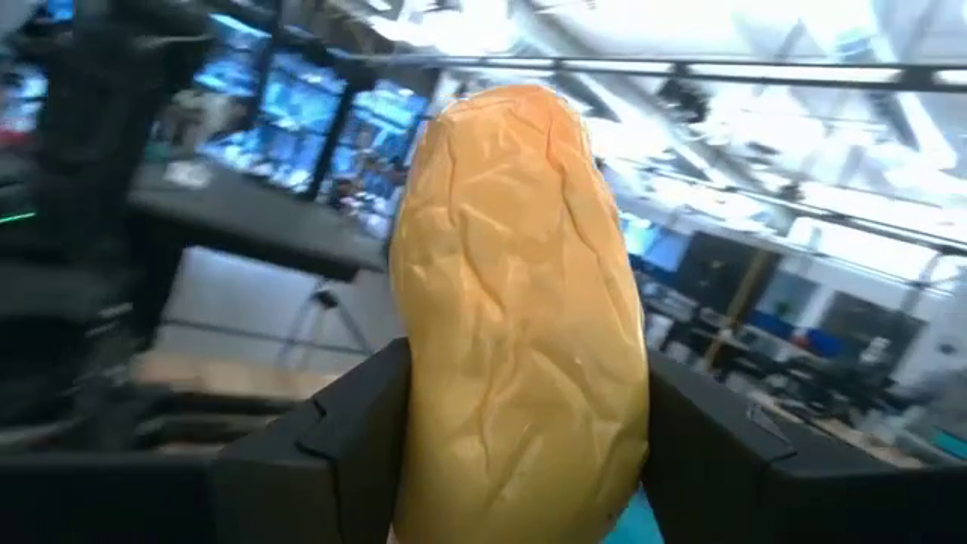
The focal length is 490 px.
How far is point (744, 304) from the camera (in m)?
2.419
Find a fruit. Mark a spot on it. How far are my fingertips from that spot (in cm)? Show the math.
Where the fingertips would meet: pixel (526, 359), depth ≈ 10.9 cm
Fruit: pixel (522, 302), depth ≈ 8.9 cm
Ahead = object depth − fingertip depth = 8.9 − 10.9 = -2.0 cm
Right of the fingertips ≈ -0.3 cm
Down from the fingertips ≈ -1.4 cm
Straight-line distance = √(ahead² + right² + down²) = √((-2.0)² + (-0.3)² + (-1.4)²) = 2.5 cm
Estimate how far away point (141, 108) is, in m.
0.387
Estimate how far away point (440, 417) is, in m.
0.083
